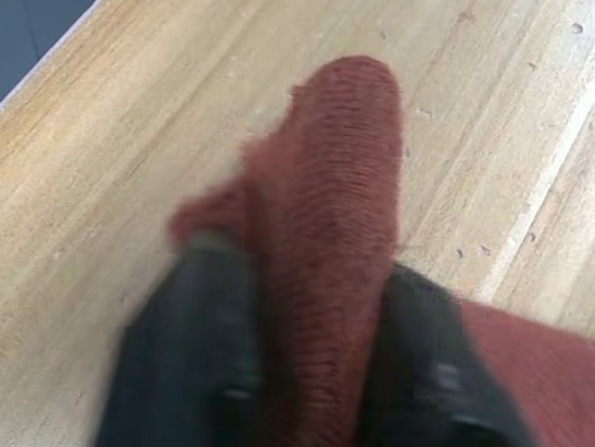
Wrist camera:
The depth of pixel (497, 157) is 6.0 inches.
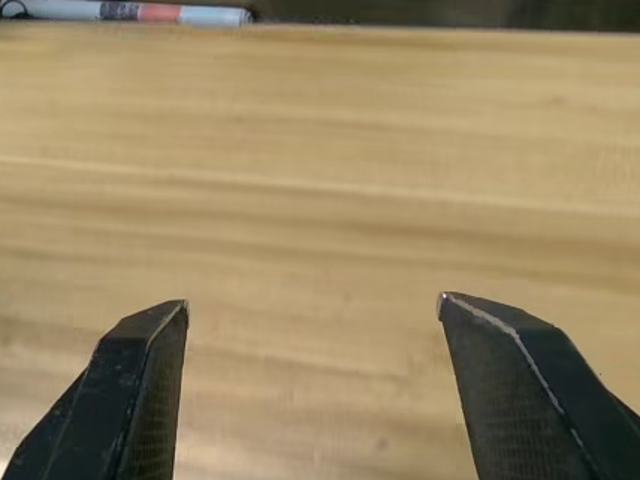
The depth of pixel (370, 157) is 12.1 inches.
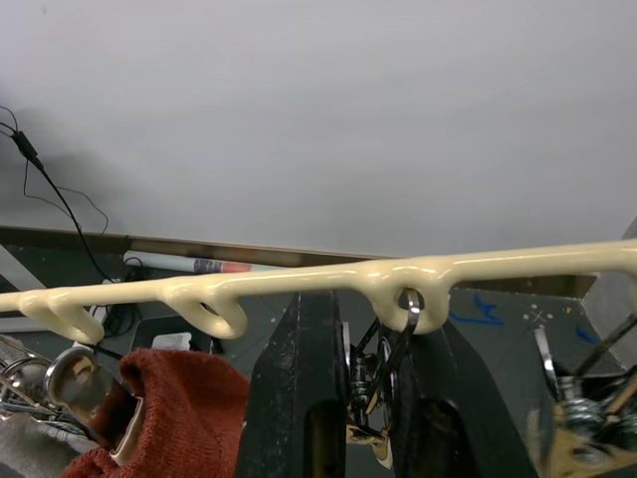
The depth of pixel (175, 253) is 46.4 inches.
